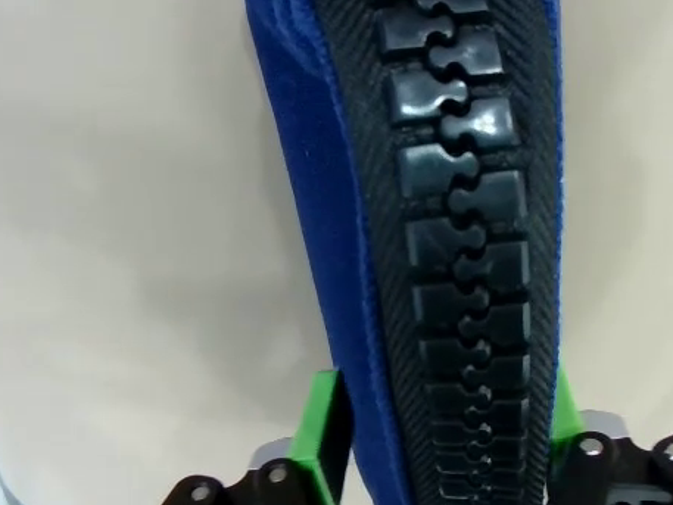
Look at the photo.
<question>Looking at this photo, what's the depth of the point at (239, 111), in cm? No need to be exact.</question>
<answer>15 centimetres.</answer>
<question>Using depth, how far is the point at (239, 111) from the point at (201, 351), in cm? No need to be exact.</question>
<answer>10 centimetres.</answer>
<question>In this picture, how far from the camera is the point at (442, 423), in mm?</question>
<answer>77 millimetres.</answer>
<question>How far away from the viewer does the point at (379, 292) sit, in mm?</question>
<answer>72 millimetres.</answer>
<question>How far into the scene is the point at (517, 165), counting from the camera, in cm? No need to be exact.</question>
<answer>6 centimetres.</answer>
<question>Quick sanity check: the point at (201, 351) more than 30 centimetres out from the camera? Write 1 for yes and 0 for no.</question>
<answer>0</answer>
